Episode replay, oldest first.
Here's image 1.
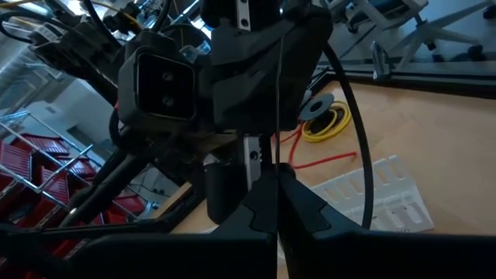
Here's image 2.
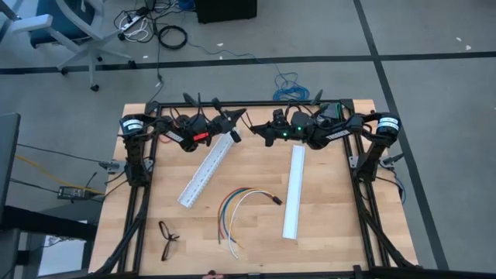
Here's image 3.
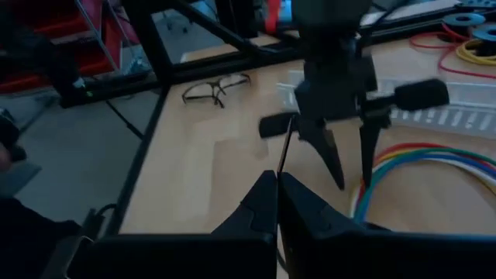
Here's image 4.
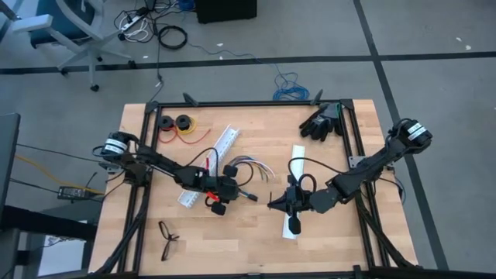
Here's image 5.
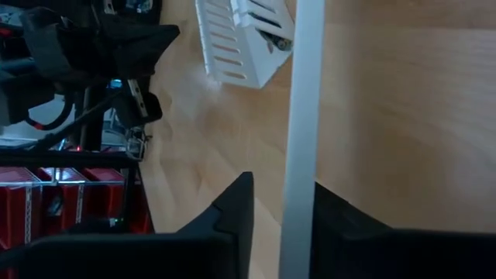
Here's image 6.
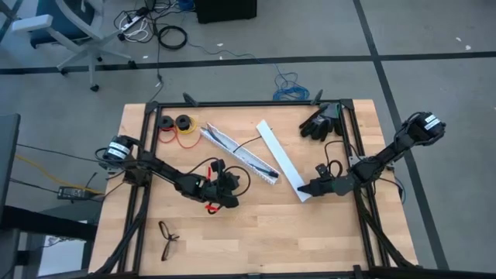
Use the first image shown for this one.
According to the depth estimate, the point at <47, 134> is 247.4 cm from the camera.
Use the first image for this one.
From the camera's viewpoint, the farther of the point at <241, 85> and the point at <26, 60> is the point at <26, 60>.
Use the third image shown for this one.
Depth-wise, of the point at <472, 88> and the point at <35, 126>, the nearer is the point at <472, 88>.
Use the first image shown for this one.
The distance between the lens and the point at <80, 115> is 360.3 cm.
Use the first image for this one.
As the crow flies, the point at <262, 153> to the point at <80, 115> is 423.7 cm.
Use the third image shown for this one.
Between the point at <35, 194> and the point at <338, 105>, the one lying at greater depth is the point at <35, 194>.
